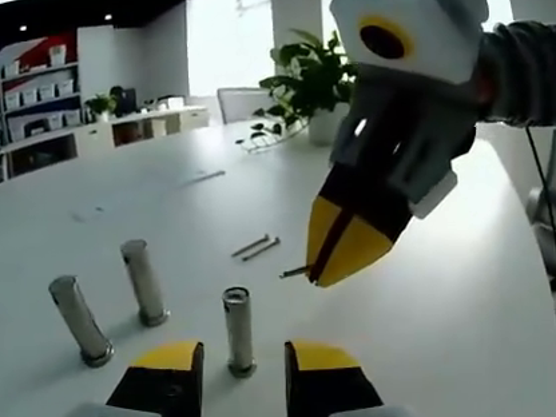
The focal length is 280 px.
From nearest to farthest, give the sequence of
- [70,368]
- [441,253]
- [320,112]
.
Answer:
[70,368] < [441,253] < [320,112]

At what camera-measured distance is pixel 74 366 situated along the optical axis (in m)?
0.134

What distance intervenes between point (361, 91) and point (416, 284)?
0.179 meters

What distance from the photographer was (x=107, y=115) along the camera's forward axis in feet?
8.917

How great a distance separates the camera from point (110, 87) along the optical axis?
4261 millimetres

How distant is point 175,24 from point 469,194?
506.8 cm

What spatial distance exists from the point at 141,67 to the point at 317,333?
19.643 feet

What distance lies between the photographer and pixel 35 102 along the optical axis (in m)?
3.156

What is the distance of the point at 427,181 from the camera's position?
130 millimetres

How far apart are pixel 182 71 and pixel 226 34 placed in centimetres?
120.0

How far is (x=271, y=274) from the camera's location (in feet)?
0.832

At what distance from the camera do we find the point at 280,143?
832mm

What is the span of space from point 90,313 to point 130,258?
4.6 cm

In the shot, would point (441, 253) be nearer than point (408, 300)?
No

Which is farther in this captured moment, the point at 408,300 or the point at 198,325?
the point at 408,300

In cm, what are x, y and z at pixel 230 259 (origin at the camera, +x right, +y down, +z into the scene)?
(-4.6, 5.1, 27.4)

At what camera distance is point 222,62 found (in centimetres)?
354.9

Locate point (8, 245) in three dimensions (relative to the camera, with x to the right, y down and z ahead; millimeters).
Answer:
(-377, 49, 263)

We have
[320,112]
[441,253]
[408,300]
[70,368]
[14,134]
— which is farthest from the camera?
[14,134]

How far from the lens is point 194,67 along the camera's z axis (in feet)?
12.904

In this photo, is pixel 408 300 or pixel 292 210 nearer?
pixel 408 300

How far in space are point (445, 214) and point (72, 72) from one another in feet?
18.334

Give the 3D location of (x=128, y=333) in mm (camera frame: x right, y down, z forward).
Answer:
(-108, 93, 174)
